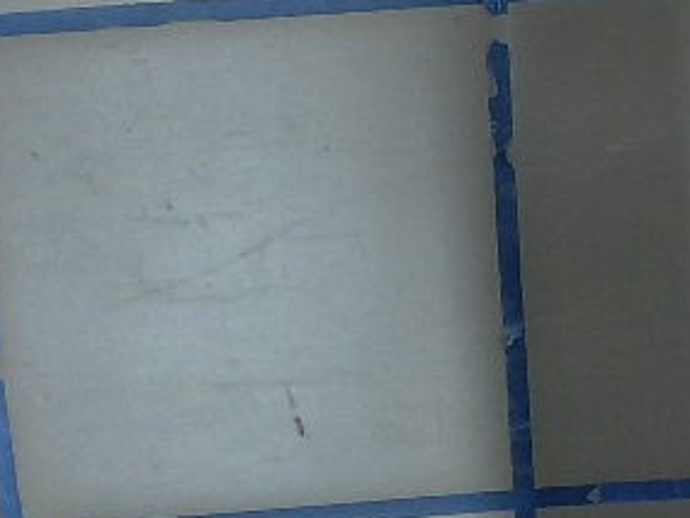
camera-to-spot at x=57, y=224 distance - 51.9 centimeters
depth reading for the spot at x=23, y=336 - 53.4 centimeters
the spot at x=402, y=147 camera depth - 50.0 centimeters
camera depth of the spot at x=479, y=64 - 48.8 centimeters
Distance (the spot at x=499, y=494, the spot at x=479, y=64) - 20.4 centimeters
